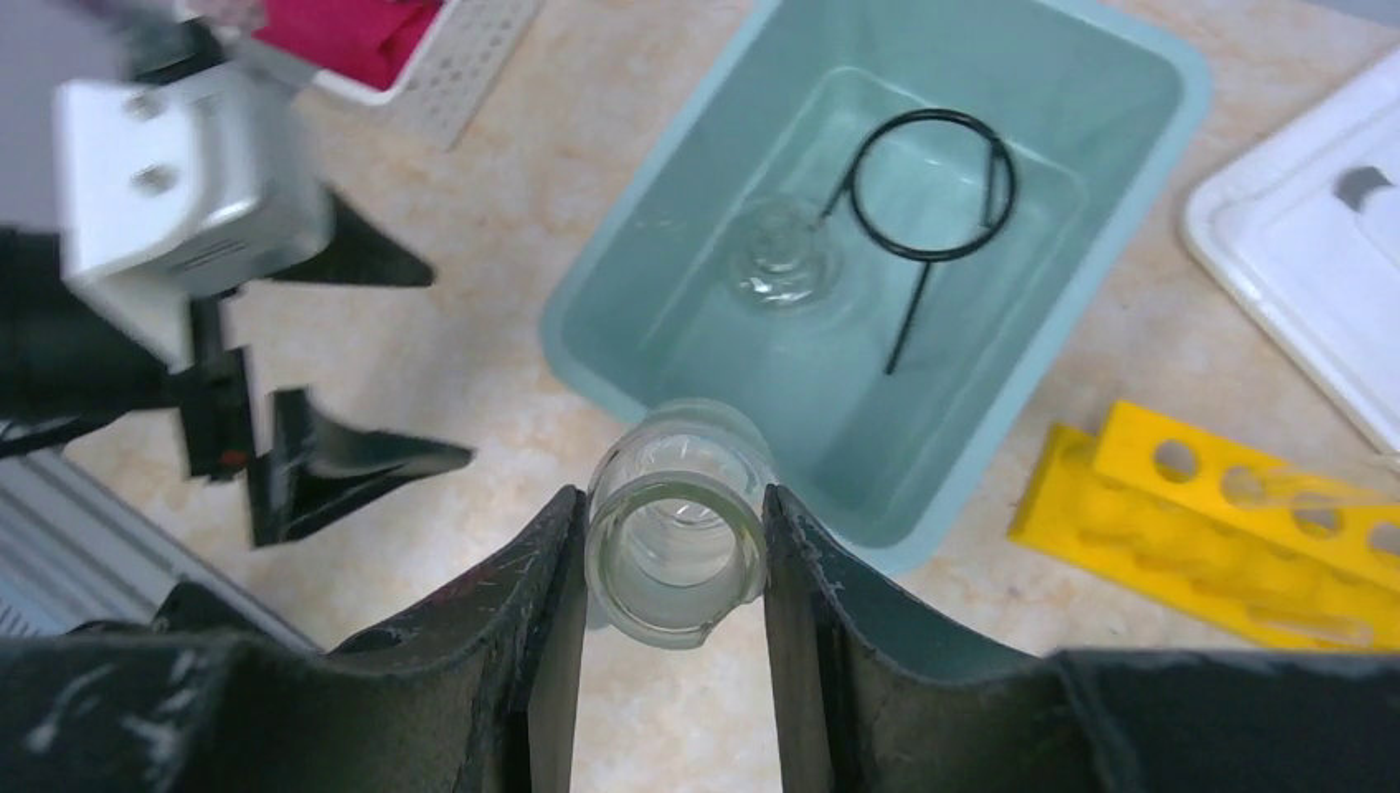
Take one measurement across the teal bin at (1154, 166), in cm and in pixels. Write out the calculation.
True size ≈ 21.2 cm
Edge pixels: (692, 99), (1067, 335)
Apparent size = √((1067 − 692)² + (335 − 99)²) = 443 px
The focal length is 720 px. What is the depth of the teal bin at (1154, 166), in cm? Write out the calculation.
Depth = focal length × true size / apparent size = 720 × 21.2 / 443 = 34.5 cm
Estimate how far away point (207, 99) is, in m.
0.155
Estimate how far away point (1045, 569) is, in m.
0.427
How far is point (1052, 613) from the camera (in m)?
0.421
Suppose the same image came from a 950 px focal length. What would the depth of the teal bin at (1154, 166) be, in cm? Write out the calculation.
Depth = focal length × true size / apparent size = 950 × 21.2 / 443 = 45.5 cm
